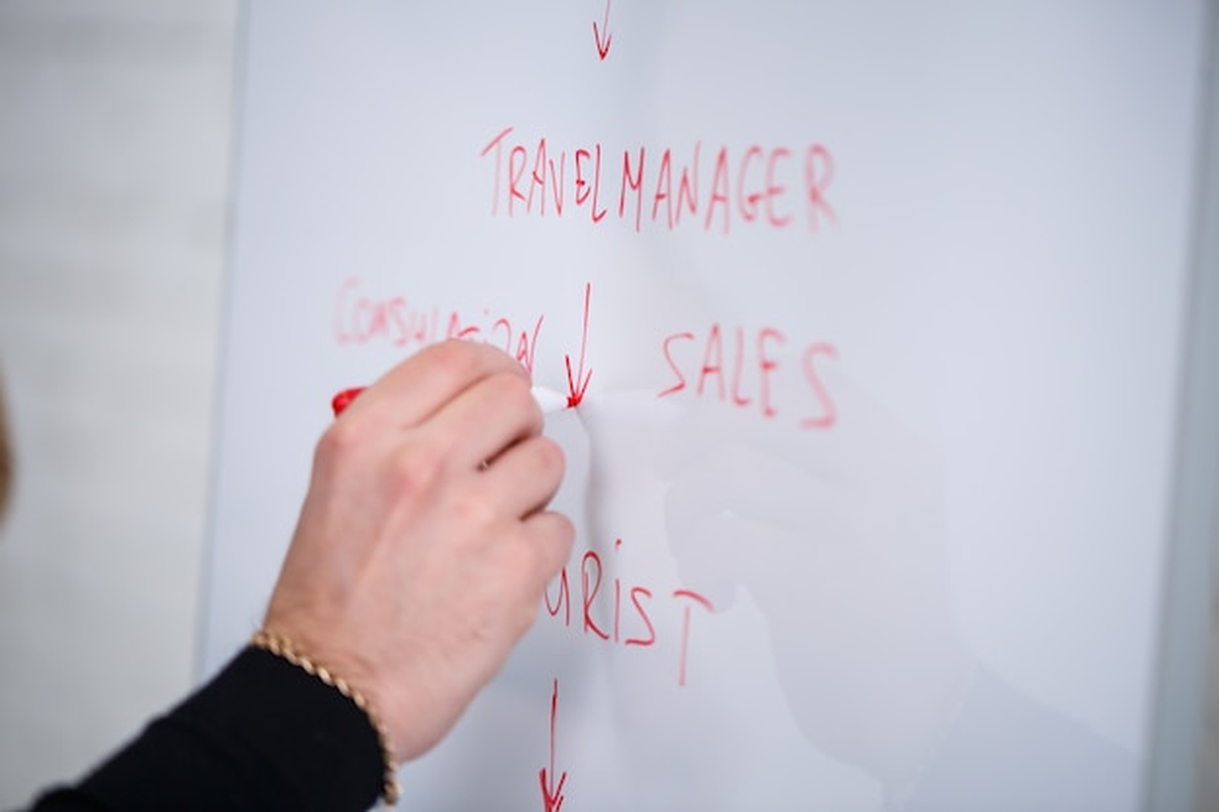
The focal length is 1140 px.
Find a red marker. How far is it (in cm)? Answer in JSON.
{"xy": [538, 394], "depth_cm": 40.6}
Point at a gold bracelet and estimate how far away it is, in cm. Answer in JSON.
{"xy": [343, 688], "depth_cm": 33.7}
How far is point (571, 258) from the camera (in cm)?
41.1
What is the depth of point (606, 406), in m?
0.406
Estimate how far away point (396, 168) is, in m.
0.449
